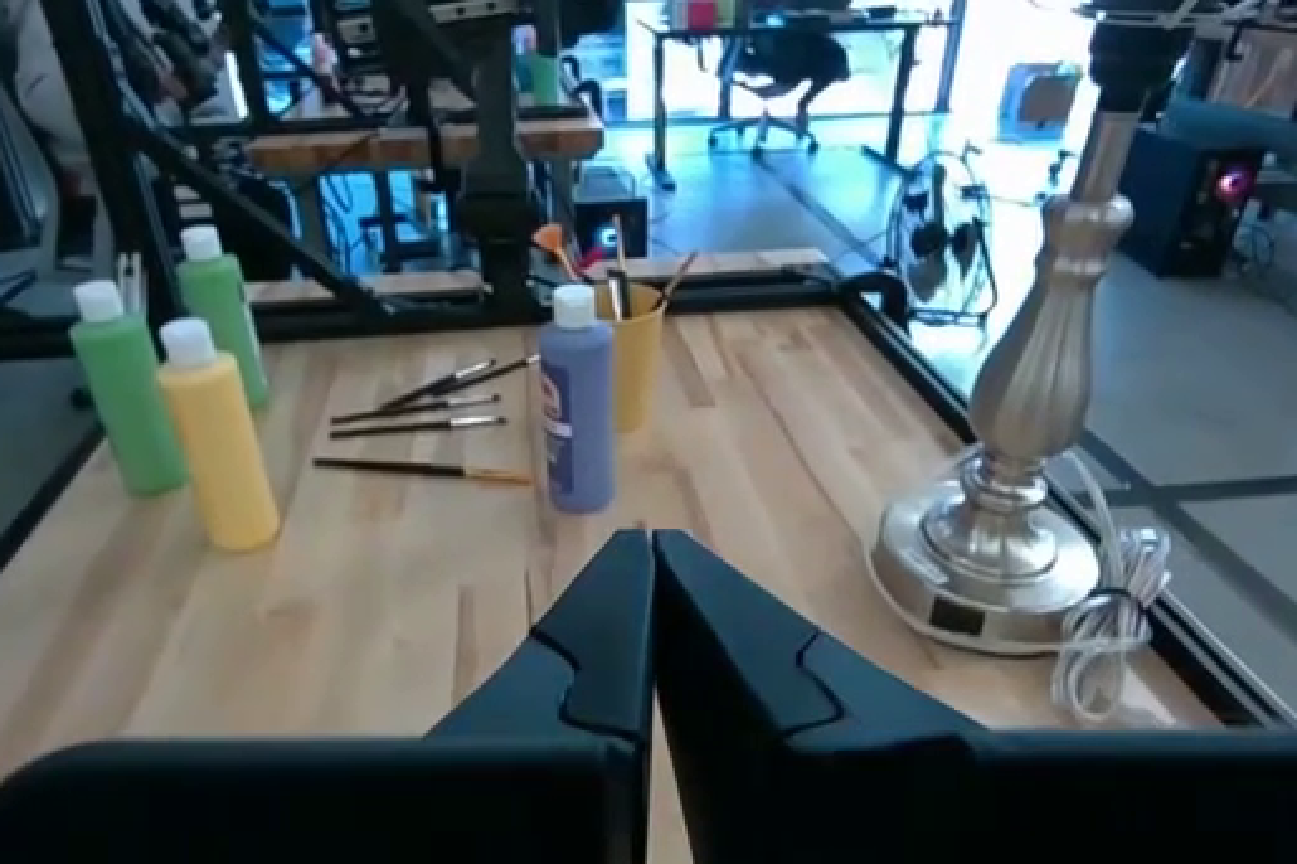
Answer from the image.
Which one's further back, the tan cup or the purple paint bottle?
the tan cup

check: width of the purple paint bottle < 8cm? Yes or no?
yes

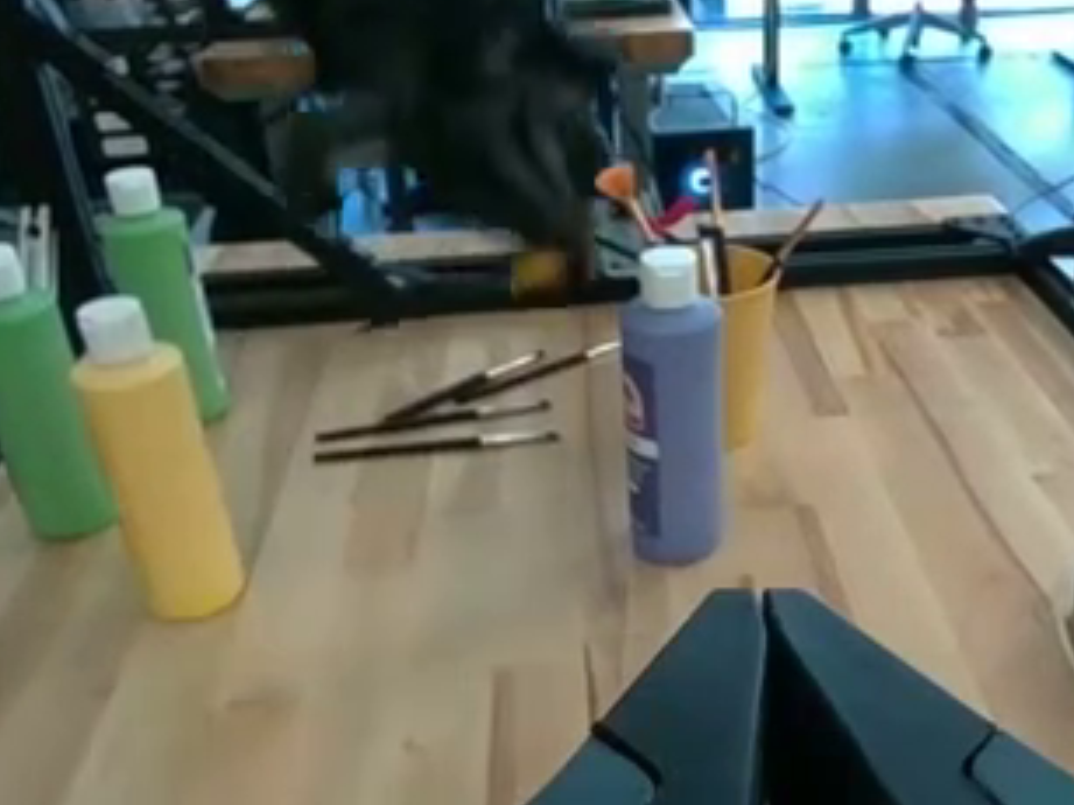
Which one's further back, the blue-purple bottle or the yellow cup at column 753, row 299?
the yellow cup

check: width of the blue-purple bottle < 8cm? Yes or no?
yes

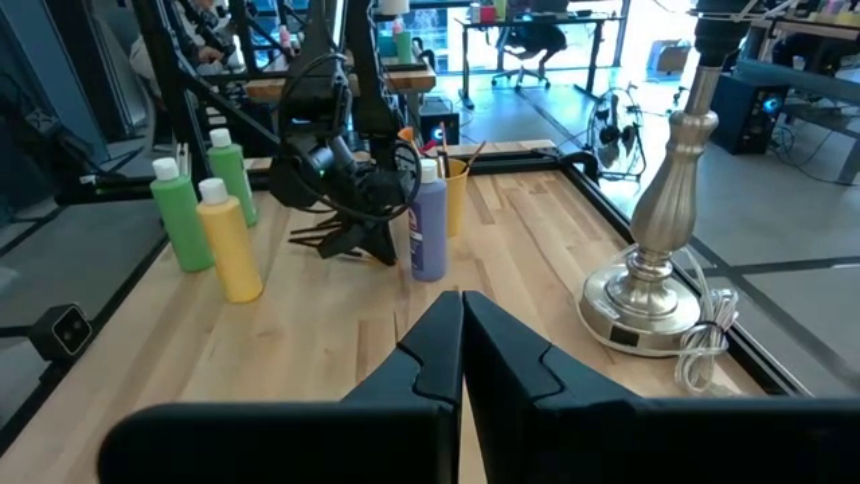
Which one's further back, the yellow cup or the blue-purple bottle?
the yellow cup

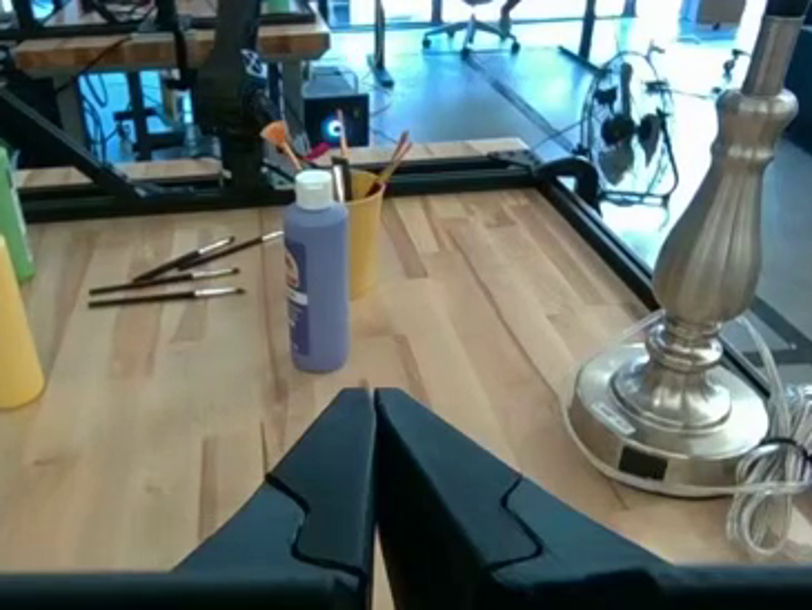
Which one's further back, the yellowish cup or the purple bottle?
the yellowish cup

